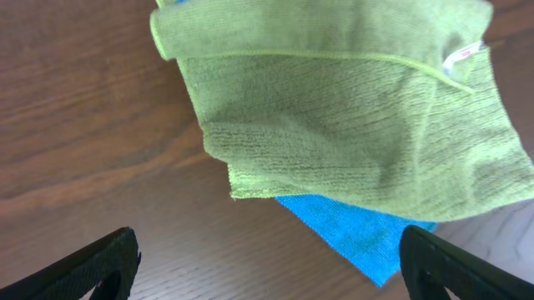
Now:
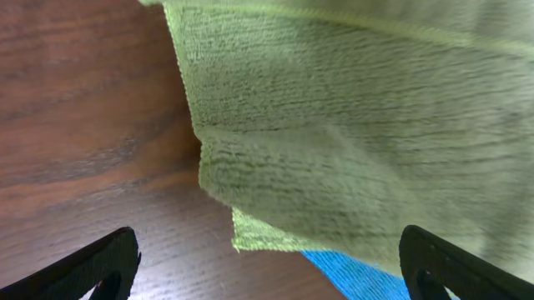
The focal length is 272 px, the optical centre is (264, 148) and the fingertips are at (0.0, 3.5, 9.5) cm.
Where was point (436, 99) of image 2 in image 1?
[339, 90]
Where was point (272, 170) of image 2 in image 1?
[242, 136]
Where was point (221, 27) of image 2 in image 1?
[210, 66]
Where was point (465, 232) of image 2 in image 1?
[367, 165]
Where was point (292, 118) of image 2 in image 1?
[259, 114]
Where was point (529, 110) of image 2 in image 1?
[391, 89]
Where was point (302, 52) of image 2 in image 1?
[260, 74]
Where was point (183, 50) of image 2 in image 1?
[189, 82]
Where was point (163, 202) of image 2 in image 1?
[186, 175]
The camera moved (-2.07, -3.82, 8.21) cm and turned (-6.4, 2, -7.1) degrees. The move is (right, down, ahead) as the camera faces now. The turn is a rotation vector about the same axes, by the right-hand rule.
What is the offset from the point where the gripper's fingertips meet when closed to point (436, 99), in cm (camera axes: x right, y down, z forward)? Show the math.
Match in image 1: (339, 90)
Lens distortion: small
With the camera's turn undone = (339, 90) rotated by (6.4, -2, 7.1) degrees = (339, 68)
Parallax in x = 339 − 436 = -97 px
Pixels from centre = 339 − 264 = 75 px
Depth = (focal length × move right − pixels from centre × move ahead) ÷ parallax = (272 × (-2.07) − 75 × 8.21) ÷ (-97) = (-563.04 − 615.75) ÷ (-97) = -1178.79 ÷ (-97) = 12.2 cm
Right of the camera = (x − centre x) × depth ÷ focal length = (436 − 264) × 12.2 ÷ 272 = 7.7 cm
Down from the camera = (y − centre y) × depth ÷ focal length = (99 − 148) × 12.2 ÷ 272 = -2.2 cm
Offset = (right, down, depth) − fingertips = (7.7, -2.2, 12.2) − (0.0, 3.5, 9.5) = (7.7, -5.7, 2.7) cm
Between the fingers? no
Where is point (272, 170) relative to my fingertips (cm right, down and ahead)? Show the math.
Match in image 1: (242, 136)
Lens distortion: small
With the camera's turn undone = (242, 136) rotated by (6.4, -2, 7.1) degrees = (236, 102)
Parallax in y = 102 − 170 = -68 px
Pixels from centre = 102 − 148 = -46 px
Depth = (focal length × move down − pixels from centre × move ahead) ÷ parallax = (272 × (-3.82) − (-46) × 8.21) ÷ (-68) = (-1039.04 − (-377.66)) ÷ (-68) = -661.38 ÷ (-68) = 9.7 cm
Right of the camera = (x − centre x) × depth ÷ focal length = (272 − 264) × 9.7 ÷ 272 = 0.3 cm
Down from the camera = (y − centre y) × depth ÷ focal length = (170 − 148) × 9.7 ÷ 272 = 0.8 cm
Offset = (right, down, depth) − fingertips = (0.3, 0.8, 9.7) − (0.0, 3.5, 9.5) = (0.3, -2.7, 0.2) cm
Between the fingers? no
